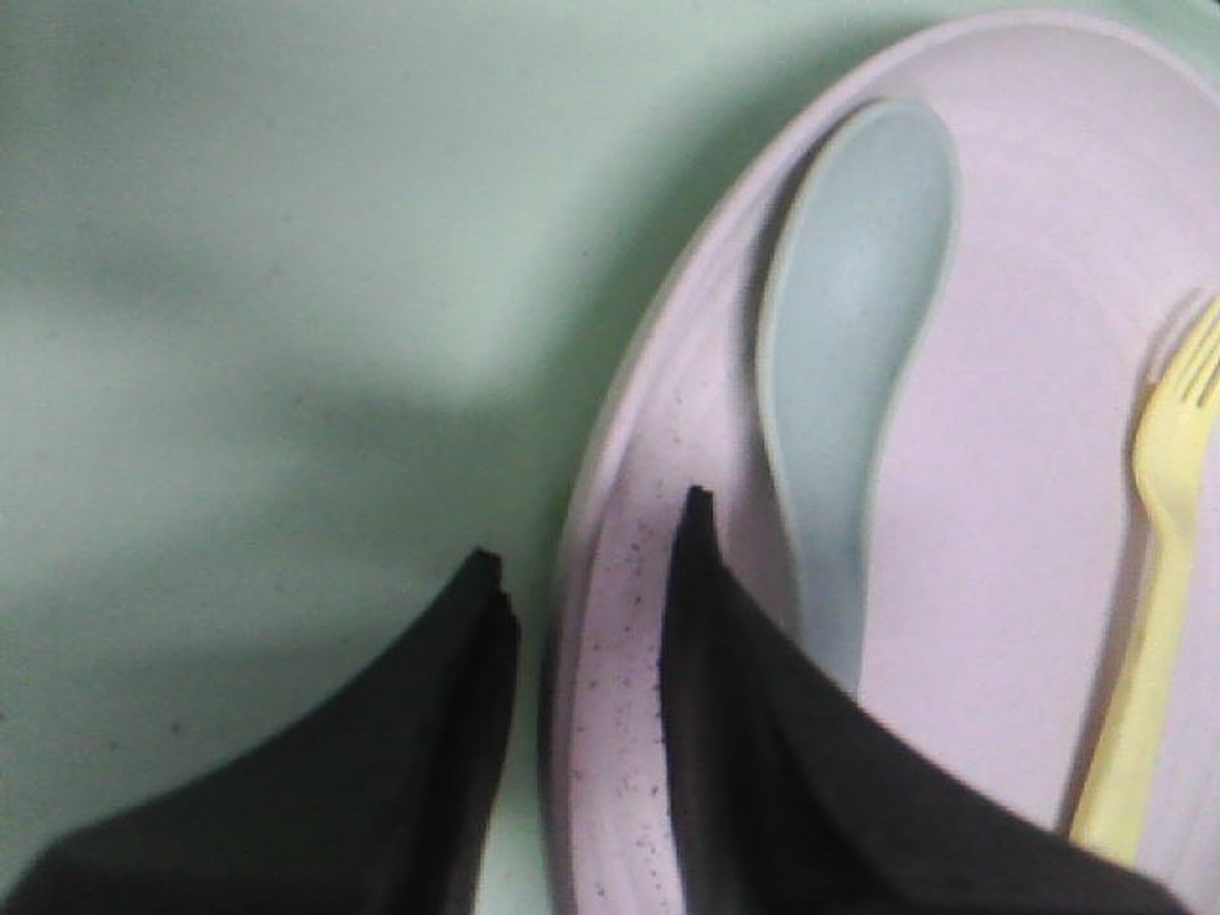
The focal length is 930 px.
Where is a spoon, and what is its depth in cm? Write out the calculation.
Pixel: (870, 223)
Edge pixels: (793, 570), (894, 102)
Apparent size = √((894 − 793)² + (570 − 102)²) = 479 px
Physical size ≈ 7.6 cm
Depth = focal length × physical size ÷ apparent size = 930 × 7.6 ÷ 479 = 14.8 cm
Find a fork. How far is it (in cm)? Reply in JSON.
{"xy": [1184, 405], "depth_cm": 21.6}
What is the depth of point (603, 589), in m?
0.141
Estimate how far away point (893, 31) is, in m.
0.172
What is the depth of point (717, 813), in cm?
10.1
